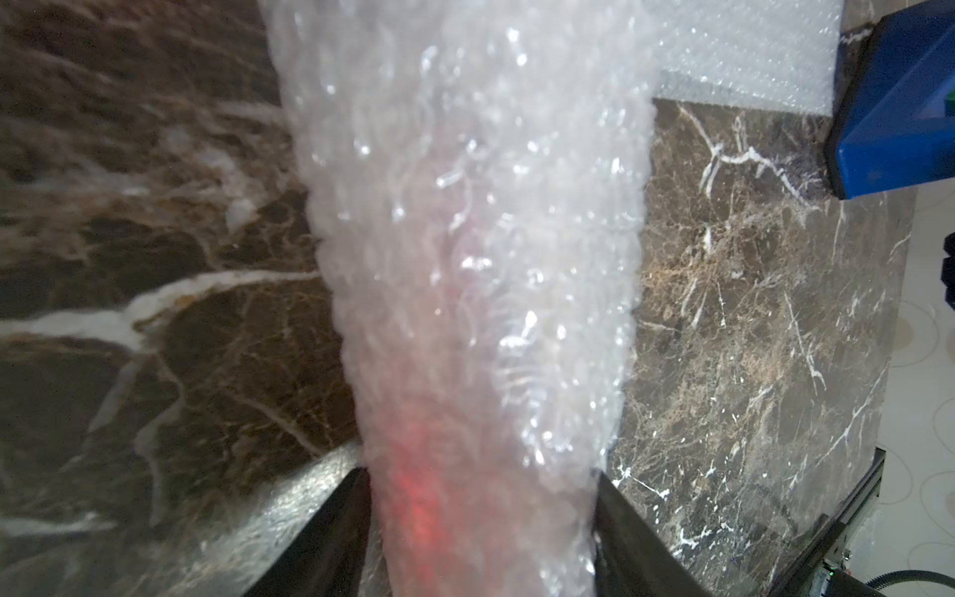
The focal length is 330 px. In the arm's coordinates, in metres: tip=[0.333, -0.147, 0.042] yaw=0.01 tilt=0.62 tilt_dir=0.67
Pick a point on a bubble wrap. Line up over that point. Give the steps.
Bubble wrap: at (721, 65)
Spot straight below the gripper: (473, 487)
Error right in the picture ≈ 0.168 m
Error up in the picture ≈ 0.157 m
Picture right, in the arm's axes = (cos(yaw), sin(yaw)) = (cos(0.01), sin(0.01)) = (1.000, 0.010)
Picture up, in the arm's axes = (-sin(yaw), cos(yaw)) = (-0.010, 1.000)
Move = error right * picture right + error up * picture up = 0.168 * (1.000, 0.010) + 0.157 * (-0.010, 1.000) = (0.166, 0.159) m
Target = tip + move = (0.333, -0.147) + (0.166, 0.159) = (0.499, 0.012) m
Distance to move = sqrt(0.166^2 + 0.159^2) = 0.230 m
Lined up before moving (within 0.02 m)? 0.230 >= 0.02, so no
